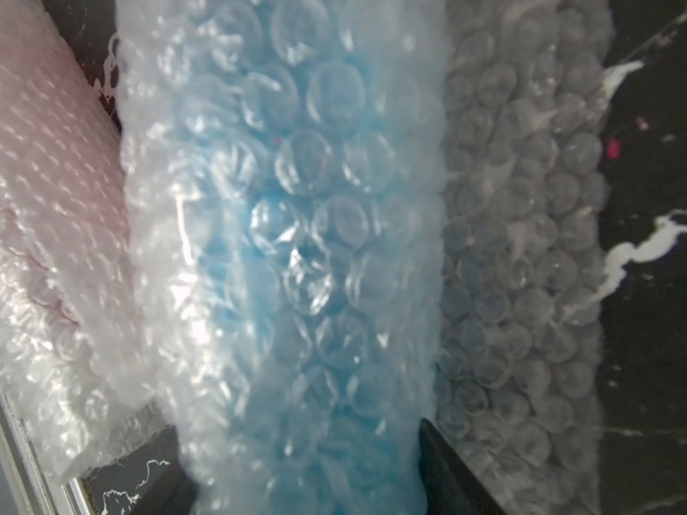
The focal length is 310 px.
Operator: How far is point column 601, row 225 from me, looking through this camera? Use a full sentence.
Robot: Measured from the camera, point column 601, row 225 is 0.092 meters away.
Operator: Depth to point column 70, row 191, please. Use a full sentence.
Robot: Relative to the camera, point column 70, row 191 sits at a depth of 0.099 meters.
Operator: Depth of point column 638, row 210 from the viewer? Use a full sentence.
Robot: In this image, the depth of point column 638, row 210 is roughly 0.090 meters.
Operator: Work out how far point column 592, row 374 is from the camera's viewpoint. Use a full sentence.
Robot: The camera is separated from point column 592, row 374 by 0.096 meters.
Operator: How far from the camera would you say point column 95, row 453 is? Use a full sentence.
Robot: From where the picture was taken, point column 95, row 453 is about 0.084 meters away.
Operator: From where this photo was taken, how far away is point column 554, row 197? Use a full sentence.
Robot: Seen from the camera, point column 554, row 197 lies at a depth of 0.095 meters.
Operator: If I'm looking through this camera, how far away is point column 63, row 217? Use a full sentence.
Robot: Point column 63, row 217 appears at a camera distance of 0.094 meters.
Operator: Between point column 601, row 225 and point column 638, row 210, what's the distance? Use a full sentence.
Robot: The distance of point column 601, row 225 from point column 638, row 210 is about 0.008 meters.
